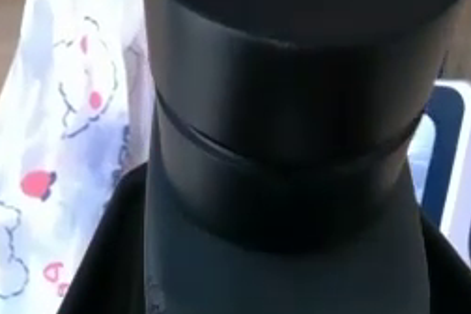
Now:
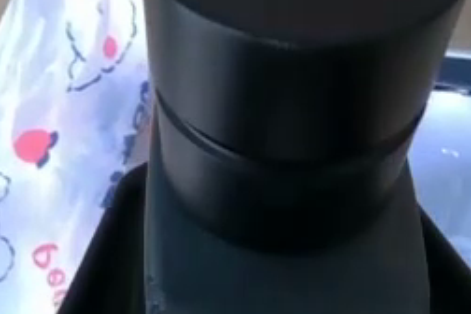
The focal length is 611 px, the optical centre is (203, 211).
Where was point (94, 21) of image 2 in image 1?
[81, 80]
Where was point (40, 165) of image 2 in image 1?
[43, 199]
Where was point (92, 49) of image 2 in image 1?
[81, 102]
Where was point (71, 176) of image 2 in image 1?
[70, 207]
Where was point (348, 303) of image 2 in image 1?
on the gripper
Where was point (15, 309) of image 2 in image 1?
out of view
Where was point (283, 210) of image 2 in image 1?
on the gripper
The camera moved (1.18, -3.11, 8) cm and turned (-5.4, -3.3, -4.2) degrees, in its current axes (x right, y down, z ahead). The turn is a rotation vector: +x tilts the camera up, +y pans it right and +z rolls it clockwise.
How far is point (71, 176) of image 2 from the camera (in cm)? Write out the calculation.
Same point in image 1: (70, 207)
Lens distortion: small
With the camera's turn undone = (70, 207) rotated by (5.4, 3.3, 4.2) degrees = (109, 141)
Disparity in x = 109 − 71 = 38 px
Pixels from centre = 109 − 203 = -94 px
Depth = (focal length × move right − pixels from centre × move ahead) ÷ disparity = (611 × 1.18 − (-94) × 8) ÷ 38 = (720.98 − (-752)) ÷ 38 = 1472.98 ÷ 38 = 38.8 cm
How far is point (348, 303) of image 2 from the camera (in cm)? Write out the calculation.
Same point in image 1: it moves with the camera, so can't triangulate
Depth ≈ 7.7 cm
